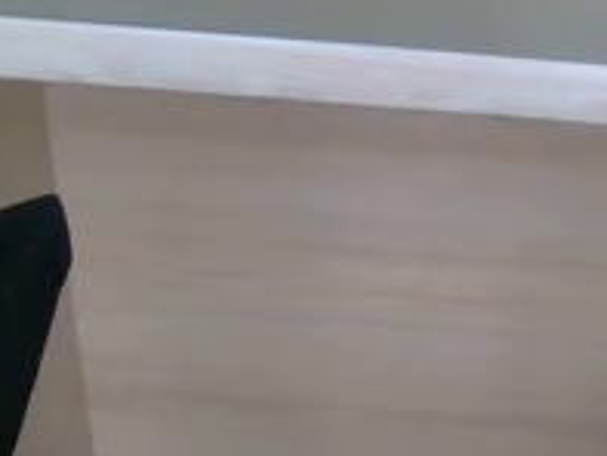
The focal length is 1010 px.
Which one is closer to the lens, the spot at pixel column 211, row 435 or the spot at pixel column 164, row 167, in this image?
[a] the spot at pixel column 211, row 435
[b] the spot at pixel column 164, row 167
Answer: [b]
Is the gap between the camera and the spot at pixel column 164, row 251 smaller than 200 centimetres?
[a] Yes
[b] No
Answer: [a]
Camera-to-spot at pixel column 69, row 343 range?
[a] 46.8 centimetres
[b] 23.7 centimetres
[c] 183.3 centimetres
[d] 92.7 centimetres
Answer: [d]
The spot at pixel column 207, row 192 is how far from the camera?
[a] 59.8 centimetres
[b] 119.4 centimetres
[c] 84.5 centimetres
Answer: [c]
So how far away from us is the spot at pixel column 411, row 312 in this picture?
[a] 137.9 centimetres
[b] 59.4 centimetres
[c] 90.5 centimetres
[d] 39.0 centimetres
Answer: [c]
